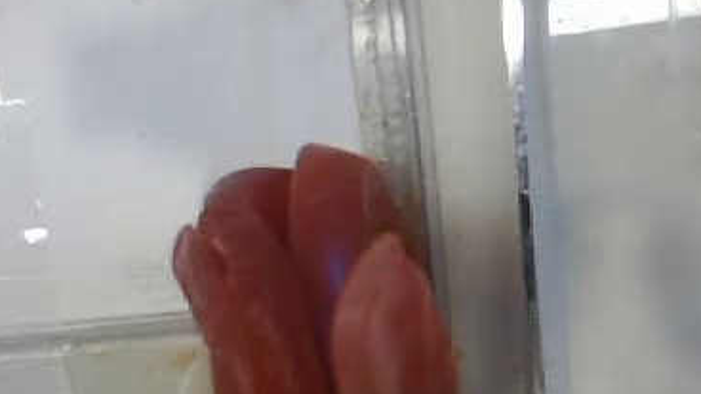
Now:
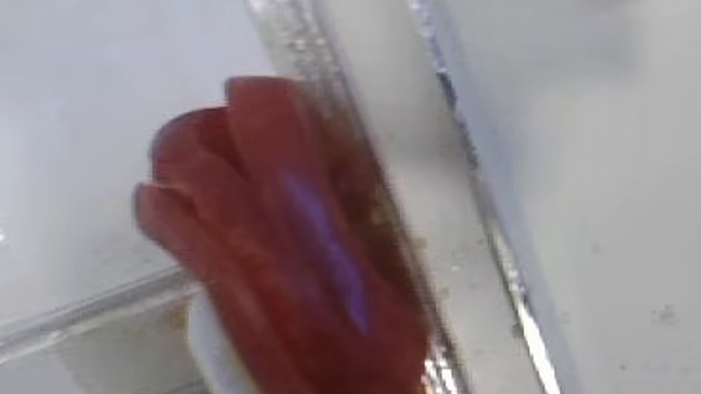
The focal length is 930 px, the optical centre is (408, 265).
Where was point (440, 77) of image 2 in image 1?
[522, 197]
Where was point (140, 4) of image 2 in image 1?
[244, 47]
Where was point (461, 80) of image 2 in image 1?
[543, 203]
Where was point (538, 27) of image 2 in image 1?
[637, 171]
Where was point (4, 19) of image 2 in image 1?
[111, 28]
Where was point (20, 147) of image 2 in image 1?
[89, 154]
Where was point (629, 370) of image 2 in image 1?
out of view
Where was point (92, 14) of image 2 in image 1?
[196, 44]
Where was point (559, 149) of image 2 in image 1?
[627, 301]
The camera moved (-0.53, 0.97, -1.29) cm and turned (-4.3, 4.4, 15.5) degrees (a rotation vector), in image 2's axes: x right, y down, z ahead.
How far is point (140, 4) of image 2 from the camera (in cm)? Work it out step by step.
In image 1: (244, 47)
Lens distortion: small
With the camera's turn undone = (244, 47) rotated by (4.3, -4.4, -15.5) degrees = (102, 32)
Shift in x = 102 - 140 = -38 px
Pixels from centre = 102 - 408 = -306 px
Depth = (focal length × move right - pixels from centre × move ahead) / shift = (930 × (-0.53) - (-306) × (-1.29)) / (-38) = (-492.9 - 394.74) / (-38) = -887.64 / (-38) = 23.4 cm
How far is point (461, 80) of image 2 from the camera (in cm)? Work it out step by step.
In image 1: (543, 203)
Lens distortion: small
With the camera's turn undone = (543, 203) rotated by (4.3, -4.4, -15.5) degrees = (442, 110)
Shift in y = 110 - 80 = 30 px
Pixels from centre = 110 - 265 = -155 px
Depth = (focal length × move down - pixels from centre × move ahead) / shift = (930 × 0.97 - (-155) × (-1.29)) / 30 = (902.1 - 199.95) / 30 = 702.15 / 30 = 23.4 cm
